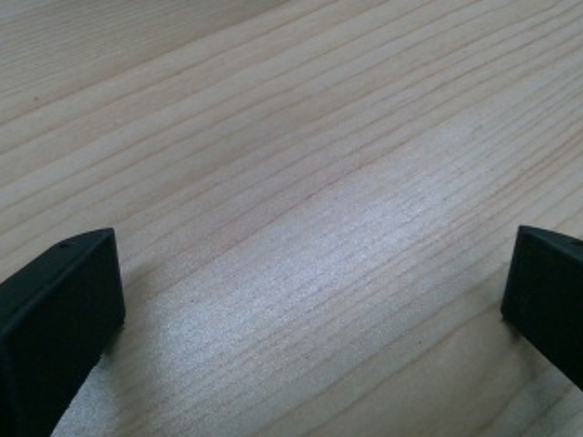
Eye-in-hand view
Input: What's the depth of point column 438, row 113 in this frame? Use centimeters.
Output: approximately 12 cm
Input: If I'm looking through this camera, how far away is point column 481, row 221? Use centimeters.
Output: approximately 10 cm
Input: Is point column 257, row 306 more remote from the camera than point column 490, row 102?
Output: no
